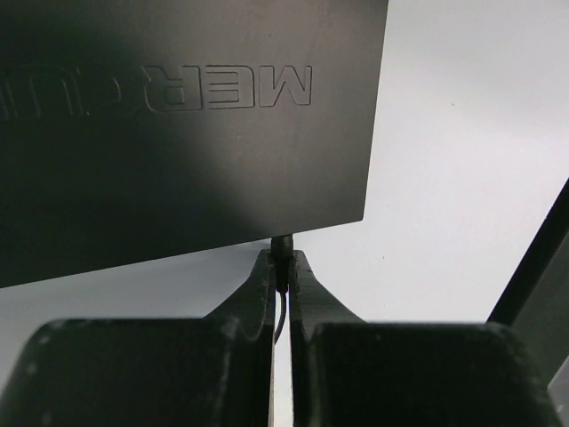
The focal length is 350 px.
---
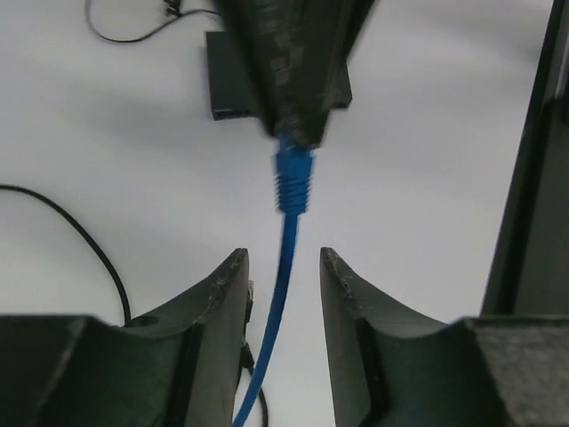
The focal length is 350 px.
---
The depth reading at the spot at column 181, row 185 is 0.383 meters.
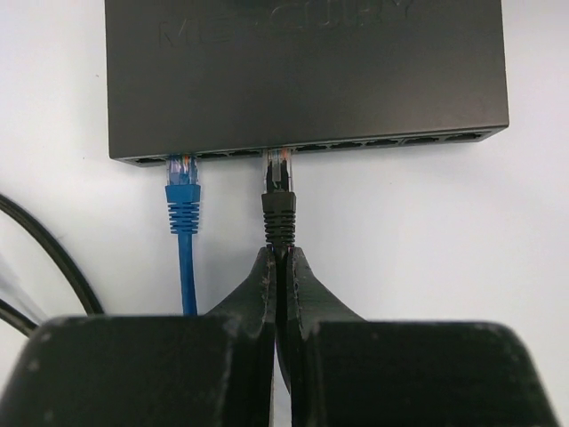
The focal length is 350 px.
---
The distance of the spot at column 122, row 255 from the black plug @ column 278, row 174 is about 0.088 meters.
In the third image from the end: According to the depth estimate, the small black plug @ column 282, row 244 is 0.130 meters from the camera.
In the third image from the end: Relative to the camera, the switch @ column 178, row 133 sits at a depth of 0.094 meters.
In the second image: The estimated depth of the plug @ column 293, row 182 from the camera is 0.119 meters.
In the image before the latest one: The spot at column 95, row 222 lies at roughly 0.370 meters from the camera.
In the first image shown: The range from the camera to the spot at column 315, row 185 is 0.119 meters.
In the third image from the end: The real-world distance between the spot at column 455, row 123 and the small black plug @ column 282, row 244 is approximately 0.105 meters.
